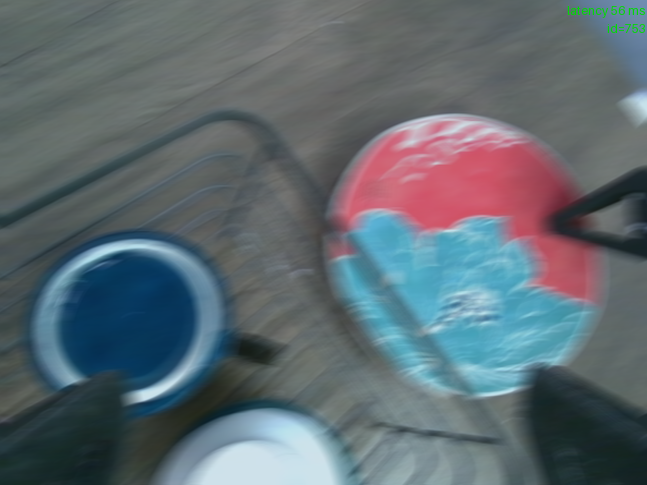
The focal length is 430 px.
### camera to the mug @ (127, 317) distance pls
about 7.3 inches

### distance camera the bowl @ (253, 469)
about 7.9 inches

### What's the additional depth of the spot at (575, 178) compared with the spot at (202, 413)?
about 6.1 inches

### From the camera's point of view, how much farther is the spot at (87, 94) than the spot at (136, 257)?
about 4.7 inches

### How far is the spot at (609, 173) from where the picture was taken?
about 17.8 inches

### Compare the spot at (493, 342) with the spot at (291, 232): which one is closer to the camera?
the spot at (291, 232)

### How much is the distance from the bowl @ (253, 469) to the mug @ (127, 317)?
about 3.6 inches

